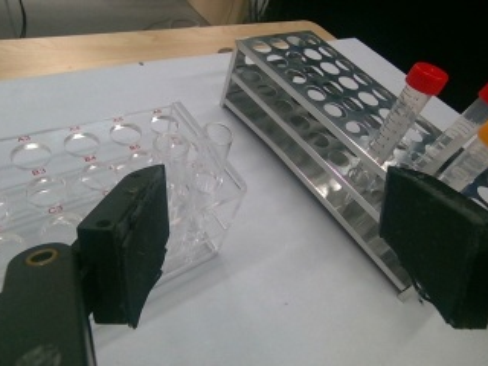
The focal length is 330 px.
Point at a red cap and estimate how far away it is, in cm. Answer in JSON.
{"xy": [426, 80], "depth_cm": 19.1}
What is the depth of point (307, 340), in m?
0.209
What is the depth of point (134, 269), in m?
0.073
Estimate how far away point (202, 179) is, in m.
0.178
